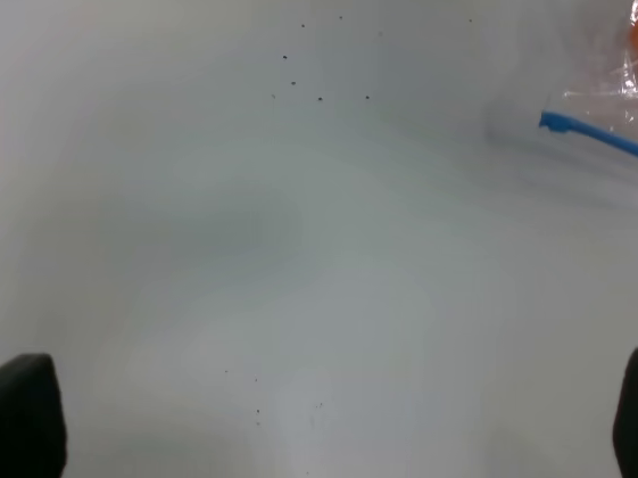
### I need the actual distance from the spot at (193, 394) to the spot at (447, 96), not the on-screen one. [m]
Straight line: 0.279 metres.

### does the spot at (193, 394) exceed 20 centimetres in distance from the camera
yep

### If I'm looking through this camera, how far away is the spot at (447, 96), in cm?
I'd say 50.9 centimetres.

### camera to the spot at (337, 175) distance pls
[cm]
Roughly 47.6 centimetres.

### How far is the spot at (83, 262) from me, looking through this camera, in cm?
Its depth is about 44.4 centimetres.

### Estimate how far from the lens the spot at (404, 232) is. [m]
Close to 0.459 metres.

